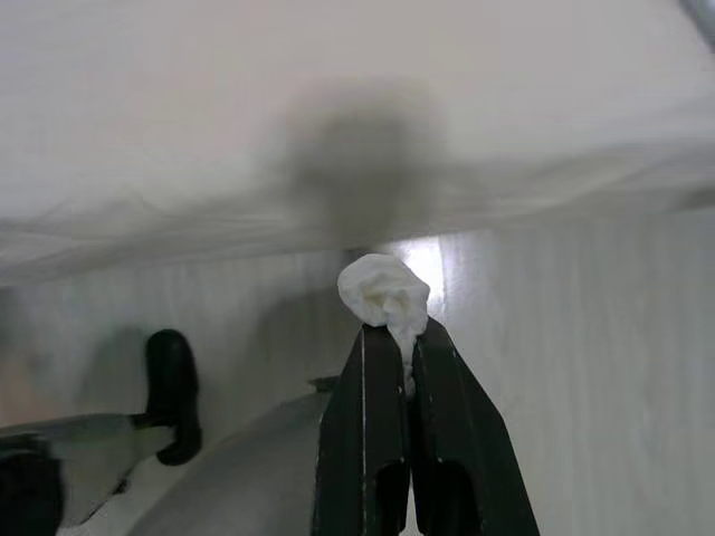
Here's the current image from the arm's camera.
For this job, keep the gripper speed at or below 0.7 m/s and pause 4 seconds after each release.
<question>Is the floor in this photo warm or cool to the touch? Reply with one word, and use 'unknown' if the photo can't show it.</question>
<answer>Unknown</answer>
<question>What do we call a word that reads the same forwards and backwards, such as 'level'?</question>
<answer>A word that reads the same in both directions is called a palindrome.</answer>
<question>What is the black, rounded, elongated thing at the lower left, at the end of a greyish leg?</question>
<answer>A black shoe</answer>
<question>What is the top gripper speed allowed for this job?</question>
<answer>0.7 m/s</answer>
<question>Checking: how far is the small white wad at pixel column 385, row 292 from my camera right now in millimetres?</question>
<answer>95</answer>
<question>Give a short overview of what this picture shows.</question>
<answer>A dark two-fingered gripper holds a crumpled white piece of material above a pale floor. A large whitish surface fills the top of the view, with a soft shadow falling on it. At the lower left there is a black shoe and part of someone's leg.</answer>
